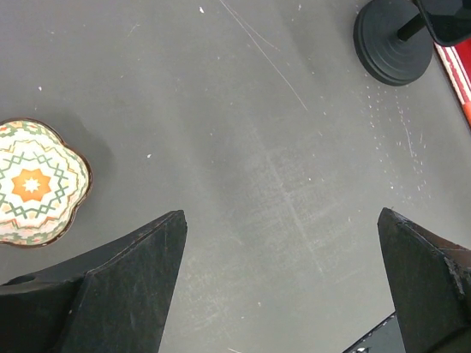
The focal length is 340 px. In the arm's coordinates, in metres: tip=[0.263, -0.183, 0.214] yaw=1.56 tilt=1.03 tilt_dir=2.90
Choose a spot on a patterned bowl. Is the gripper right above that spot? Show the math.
Patterned bowl: at (34, 180)
Going straight down, the gripper lands at: (214, 218)
Gap right in the image ≈ -0.153 m
Gap up in the image ≈ 0.032 m
Image right, in the arm's axes = (cos(yaw), sin(yaw)) = (cos(1.56), sin(1.56)) = (0.011, 1.000)
Image up, in the arm's axes = (-sin(yaw), cos(yaw)) = (-1.000, 0.011)
Move = gap right · image right + gap up · image up = -0.153 · (0.011, 1.000) + 0.032 · (-1.000, 0.011) = (-0.034, -0.153) m
New position = tip + move = (0.263, -0.183) + (-0.034, -0.153) = (0.229, -0.336) m
Length of the move = √((-0.034)² + (-0.153)²) = 0.157 m
Lined up (within 0.02 m)? 0.157 ≥ 0.02, so no
